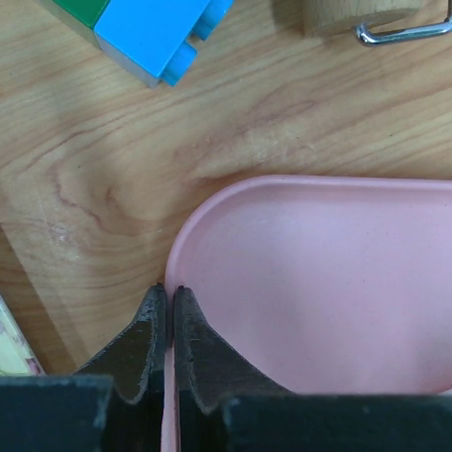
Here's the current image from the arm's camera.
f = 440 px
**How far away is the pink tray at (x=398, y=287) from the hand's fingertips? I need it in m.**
About 0.082 m.

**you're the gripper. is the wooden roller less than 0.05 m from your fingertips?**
No.

